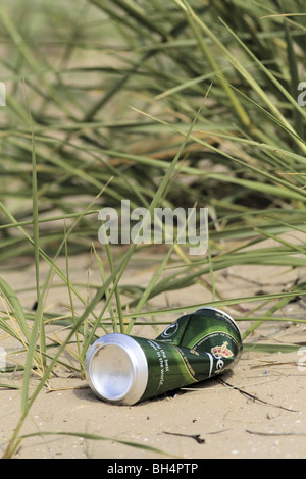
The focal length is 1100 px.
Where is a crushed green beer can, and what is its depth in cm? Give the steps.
Position in the image: (162, 357)
Opposite edges: (89, 381), (240, 334)
Span in pixels = sqrt((240 - 89)^2 + (381 - 334)^2) = 158 px
Real span: about 14.2 cm
Distance from the camera = focal length * real span / span in pixels = 1100 * 14.2 / 158 = 98.9 cm
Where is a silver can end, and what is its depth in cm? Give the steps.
Position in the image: (116, 369)
Opposite edges: (106, 334), (129, 404)
Span in pixels = sqrt((129 - 106)^2 + (404 - 334)^2) = 74 px
Real span: about 6.4 cm
Distance from the camera = focal length * real span / span in pixels = 1100 * 6.4 / 74 = 95.1 cm
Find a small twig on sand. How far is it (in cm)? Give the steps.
Position in the image: (255, 396)
Opposite edges: (217, 379), (297, 412)
Span in pixels = sqrt((297 - 217)^2 + (412 - 379)^2) = 87 px
Real span: about 7.8 cm
Distance from the camera = focal length * real span / span in pixels = 1100 * 7.8 / 87 = 98.6 cm
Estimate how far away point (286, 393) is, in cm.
100.3
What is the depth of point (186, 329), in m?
1.07
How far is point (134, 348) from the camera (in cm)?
96.3
